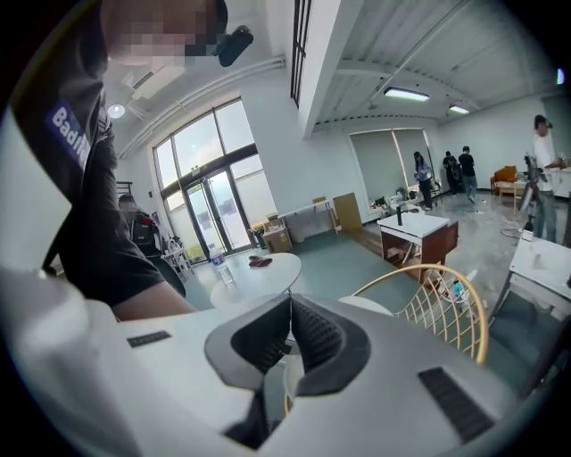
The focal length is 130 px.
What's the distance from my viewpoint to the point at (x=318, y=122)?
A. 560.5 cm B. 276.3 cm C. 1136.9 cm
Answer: B
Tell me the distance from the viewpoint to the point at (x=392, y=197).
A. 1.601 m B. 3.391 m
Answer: B
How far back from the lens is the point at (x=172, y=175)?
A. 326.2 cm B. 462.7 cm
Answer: A
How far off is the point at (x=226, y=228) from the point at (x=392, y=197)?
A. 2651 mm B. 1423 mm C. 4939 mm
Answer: C
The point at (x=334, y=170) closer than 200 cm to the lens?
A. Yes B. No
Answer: B
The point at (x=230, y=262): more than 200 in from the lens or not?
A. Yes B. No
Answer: B
